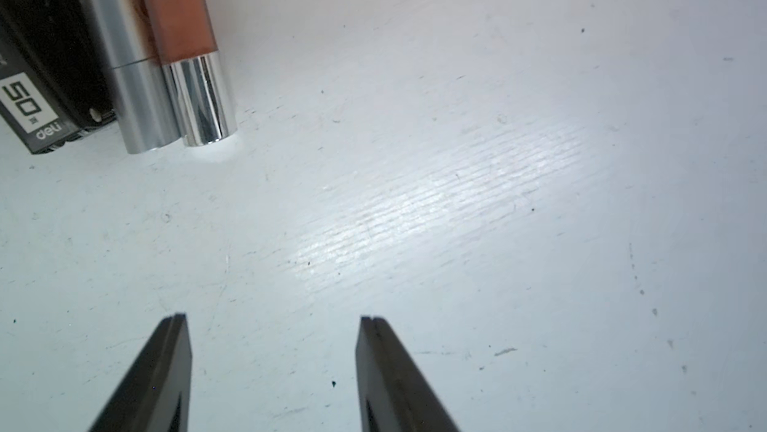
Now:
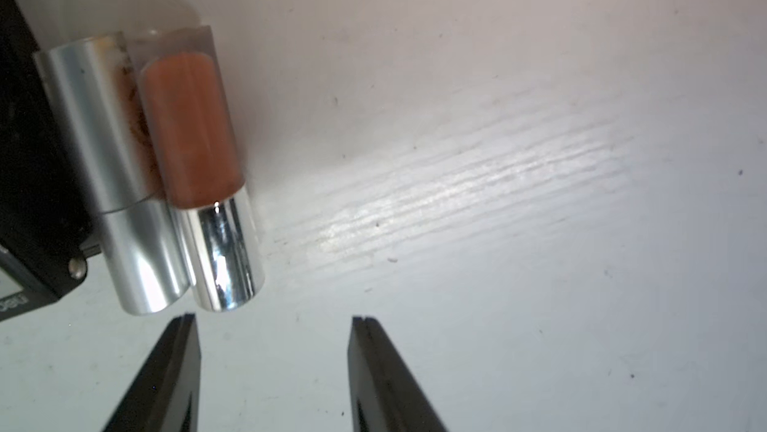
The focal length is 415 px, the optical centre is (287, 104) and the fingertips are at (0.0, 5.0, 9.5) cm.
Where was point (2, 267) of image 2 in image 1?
[45, 96]
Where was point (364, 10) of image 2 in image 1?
out of view
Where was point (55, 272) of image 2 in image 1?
[80, 114]
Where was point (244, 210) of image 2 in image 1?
[217, 71]
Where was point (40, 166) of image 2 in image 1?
[66, 43]
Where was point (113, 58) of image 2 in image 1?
out of view
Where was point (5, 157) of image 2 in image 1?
[43, 33]
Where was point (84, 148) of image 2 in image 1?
[99, 19]
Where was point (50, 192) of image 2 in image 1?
[74, 61]
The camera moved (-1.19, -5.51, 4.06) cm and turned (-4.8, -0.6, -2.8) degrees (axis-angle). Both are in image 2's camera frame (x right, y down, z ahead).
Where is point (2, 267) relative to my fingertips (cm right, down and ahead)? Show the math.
In image 1: (45, 96)
Lens distortion: small
With the camera's turn undone = (45, 96) rotated by (4.8, 0.6, 2.8) degrees = (51, 50)
Parallax in y = 50 − 267 = -217 px
Pixels from centre = 50 − 104 = -54 px
Depth = (focal length × move down − pixels from centre × move ahead) ÷ parallax = (415 × (-5.51) − (-54) × 4.06) ÷ (-217) = (-2286.65 − (-219.24)) ÷ (-217) = -2067.41 ÷ (-217) = 9.5 cm
Right of the camera ≈ -6.5 cm
Down from the camera ≈ 3.5 cm
From the fingertips = (right, down, depth) − fingertips = (-6.5, 3.5, 9.5) − (0.0, 5.0, 9.5) = (-6.5, -1.5, 0.0) cm
Between the fingers? no
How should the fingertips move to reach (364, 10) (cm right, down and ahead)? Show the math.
In image 1: out of view, so can't triangulate
Estimated depth ≈ 11.5 cm
Right of the camera ≈ 2.1 cm
Down from the camera ≈ -2.4 cm
From the fingertips = (right, down, depth) − fingertips = (2.1, -2.4, 11.5) − (0.0, 5.0, 9.5) = (2.1, -7.4, 2.0) cm
Between the fingers? no
